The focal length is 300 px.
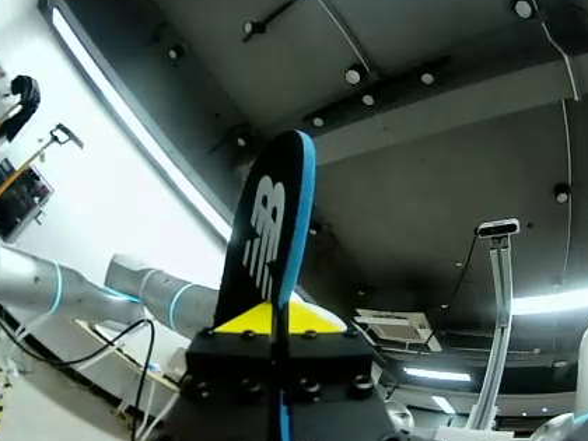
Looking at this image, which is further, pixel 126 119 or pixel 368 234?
pixel 368 234

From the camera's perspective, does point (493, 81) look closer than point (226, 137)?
Yes

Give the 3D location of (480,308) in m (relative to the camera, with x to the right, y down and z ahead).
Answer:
(2.393, 1.183, 3.118)

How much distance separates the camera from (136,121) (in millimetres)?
2499

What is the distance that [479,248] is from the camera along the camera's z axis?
8.301ft

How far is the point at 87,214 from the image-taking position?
2431 mm

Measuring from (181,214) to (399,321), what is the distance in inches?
114.82

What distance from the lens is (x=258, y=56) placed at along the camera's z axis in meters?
2.326

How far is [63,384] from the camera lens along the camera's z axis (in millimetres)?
1819

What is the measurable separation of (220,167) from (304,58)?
5.241 feet

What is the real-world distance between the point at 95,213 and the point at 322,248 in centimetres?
284.0

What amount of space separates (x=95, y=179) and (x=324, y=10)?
265.0 centimetres

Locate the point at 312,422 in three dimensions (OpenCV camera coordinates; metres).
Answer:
(0.005, 0.051, 0.062)

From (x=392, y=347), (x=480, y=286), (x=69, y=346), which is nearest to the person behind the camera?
(x=69, y=346)

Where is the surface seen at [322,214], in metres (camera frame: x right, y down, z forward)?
(0.354, -0.068, 3.626)

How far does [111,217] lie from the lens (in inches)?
102.91

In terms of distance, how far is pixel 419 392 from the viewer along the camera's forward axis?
4605mm

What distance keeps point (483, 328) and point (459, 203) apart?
7.482 ft

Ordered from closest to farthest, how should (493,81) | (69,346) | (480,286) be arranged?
(493,81) < (69,346) < (480,286)

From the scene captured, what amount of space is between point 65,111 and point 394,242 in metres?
3.937

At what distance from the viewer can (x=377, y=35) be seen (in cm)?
168.2

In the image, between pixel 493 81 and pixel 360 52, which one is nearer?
pixel 493 81

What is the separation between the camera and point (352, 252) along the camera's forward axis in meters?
3.818
